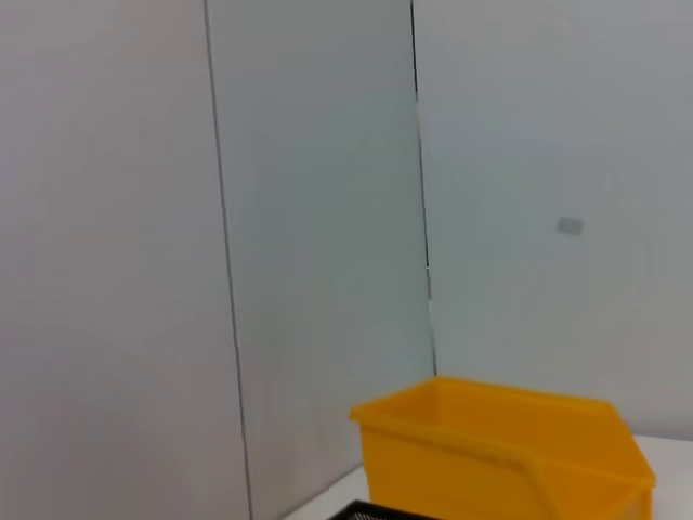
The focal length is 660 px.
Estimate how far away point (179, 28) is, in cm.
56.5
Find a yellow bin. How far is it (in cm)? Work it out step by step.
Pixel: (458, 450)
Endpoints: (363, 448), (638, 448)
Size in the image = 638 - 363 = 275 px
Actual size ≈ 23.0 cm
Distance from the camera = focal length × actual size / size in the image = 660 × 23.0 / 275 = 55.2 cm
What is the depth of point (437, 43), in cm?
90.8
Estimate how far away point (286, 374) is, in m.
0.680
